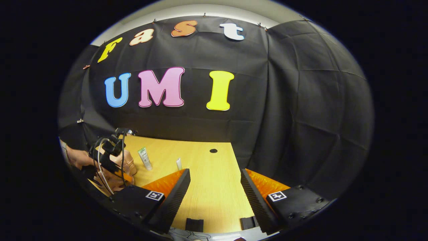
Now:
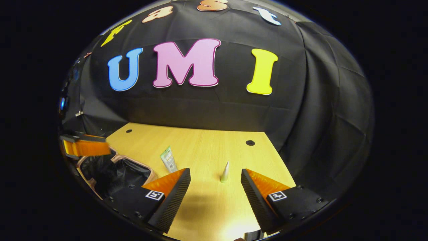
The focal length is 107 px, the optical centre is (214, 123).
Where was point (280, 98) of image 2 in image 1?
[239, 111]
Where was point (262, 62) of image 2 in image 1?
[219, 82]
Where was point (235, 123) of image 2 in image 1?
[201, 134]
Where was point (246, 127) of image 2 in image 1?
[211, 138]
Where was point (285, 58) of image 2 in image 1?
[242, 74]
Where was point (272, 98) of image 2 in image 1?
[231, 113]
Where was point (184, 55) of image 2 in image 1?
[158, 81]
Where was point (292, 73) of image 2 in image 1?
[250, 88]
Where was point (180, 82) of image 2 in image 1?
[157, 103]
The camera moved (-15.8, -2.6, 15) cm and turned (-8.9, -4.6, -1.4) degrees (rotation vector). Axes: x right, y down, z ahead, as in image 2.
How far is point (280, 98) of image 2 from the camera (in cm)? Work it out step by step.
In image 1: (239, 111)
Lens distortion: too large to triangulate
Estimated depth ≈ 53.0 cm
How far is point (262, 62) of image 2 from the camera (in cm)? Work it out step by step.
In image 1: (219, 82)
Lens distortion: too large to triangulate
Estimated depth ≈ 42.9 cm
